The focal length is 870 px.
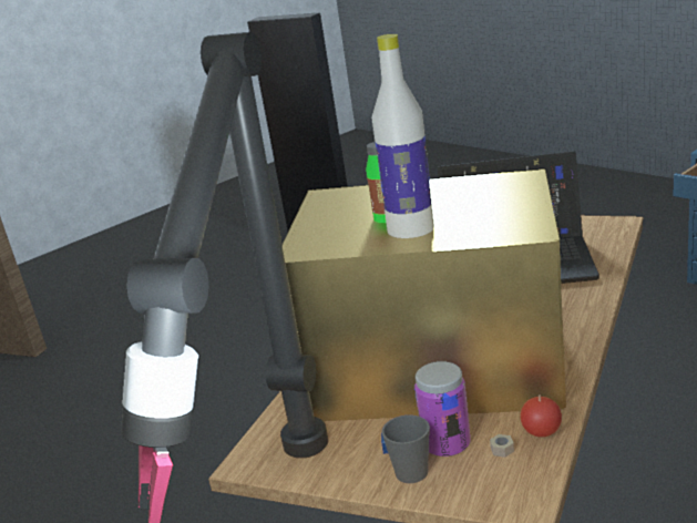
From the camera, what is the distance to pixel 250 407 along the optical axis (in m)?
2.90

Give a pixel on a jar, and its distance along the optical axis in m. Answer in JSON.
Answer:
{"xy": [443, 407], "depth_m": 1.269}

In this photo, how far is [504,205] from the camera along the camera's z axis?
4.625ft

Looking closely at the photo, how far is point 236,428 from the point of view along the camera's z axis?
2.80 metres

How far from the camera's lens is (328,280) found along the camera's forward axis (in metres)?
1.33

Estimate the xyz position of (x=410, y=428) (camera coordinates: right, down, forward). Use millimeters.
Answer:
(93, 251, 1292)

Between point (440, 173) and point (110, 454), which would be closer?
point (440, 173)

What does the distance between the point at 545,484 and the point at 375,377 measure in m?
0.33

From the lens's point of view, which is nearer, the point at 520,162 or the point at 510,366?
the point at 510,366

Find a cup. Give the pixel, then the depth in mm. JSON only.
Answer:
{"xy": [411, 453], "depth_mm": 1237}

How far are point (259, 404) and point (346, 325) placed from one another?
1.61 m

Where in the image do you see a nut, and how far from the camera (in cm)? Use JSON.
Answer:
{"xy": [502, 445], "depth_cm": 128.9}

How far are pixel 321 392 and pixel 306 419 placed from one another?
0.08 meters

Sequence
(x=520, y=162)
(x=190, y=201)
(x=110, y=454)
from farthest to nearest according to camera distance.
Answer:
(x=110, y=454), (x=520, y=162), (x=190, y=201)

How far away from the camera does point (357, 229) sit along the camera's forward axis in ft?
4.62

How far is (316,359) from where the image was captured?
1398mm

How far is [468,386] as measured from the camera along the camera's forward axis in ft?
4.54

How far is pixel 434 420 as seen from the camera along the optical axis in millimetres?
1282

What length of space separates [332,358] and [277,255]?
0.765 ft

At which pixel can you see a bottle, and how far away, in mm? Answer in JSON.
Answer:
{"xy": [401, 150], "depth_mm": 1287}

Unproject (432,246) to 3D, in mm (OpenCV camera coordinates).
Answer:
(127, -23, 1304)
